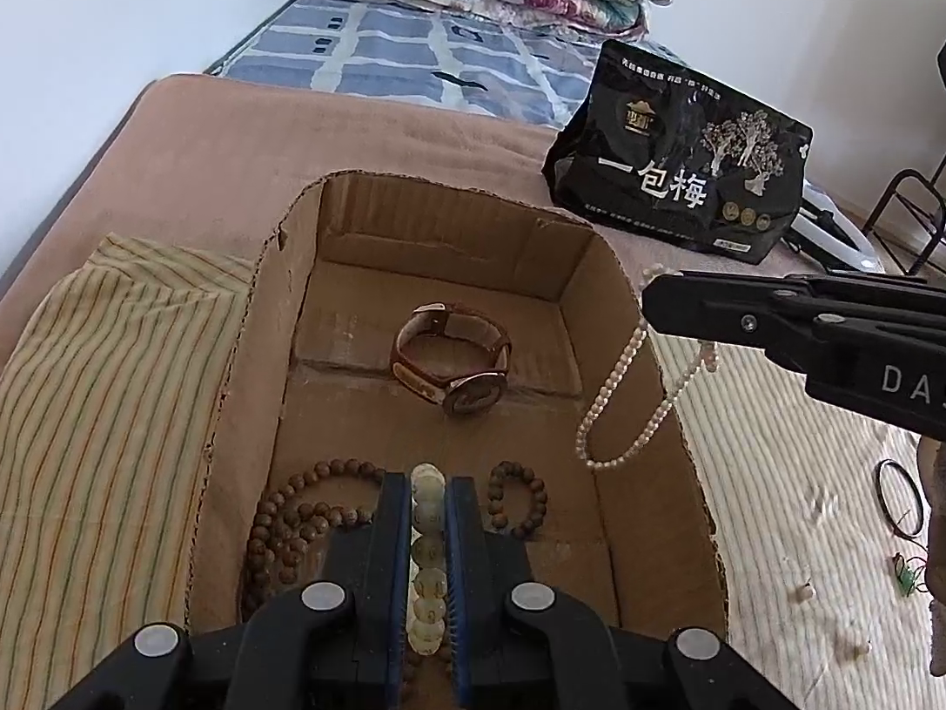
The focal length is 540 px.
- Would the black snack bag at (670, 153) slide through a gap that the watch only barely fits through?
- No.
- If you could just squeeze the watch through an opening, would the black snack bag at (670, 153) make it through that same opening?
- No.
